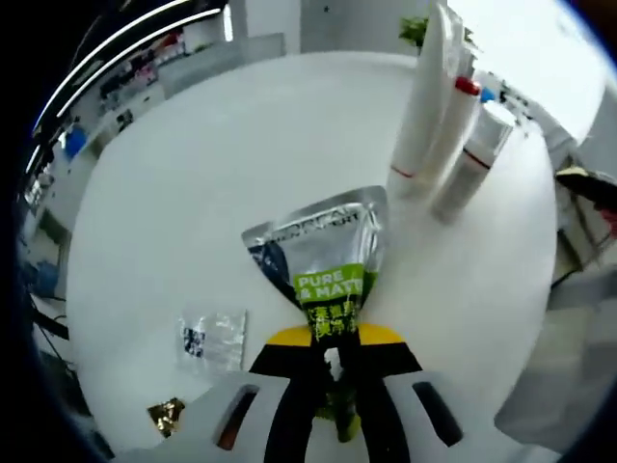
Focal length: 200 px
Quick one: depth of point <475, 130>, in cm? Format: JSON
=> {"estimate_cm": 10.5}
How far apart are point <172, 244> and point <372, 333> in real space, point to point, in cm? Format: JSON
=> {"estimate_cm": 20.1}
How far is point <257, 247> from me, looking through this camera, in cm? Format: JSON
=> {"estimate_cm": 14.4}
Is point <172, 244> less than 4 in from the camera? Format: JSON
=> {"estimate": false}
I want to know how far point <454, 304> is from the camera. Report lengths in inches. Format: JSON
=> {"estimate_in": 5.6}
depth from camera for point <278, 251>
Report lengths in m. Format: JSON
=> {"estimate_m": 0.135}
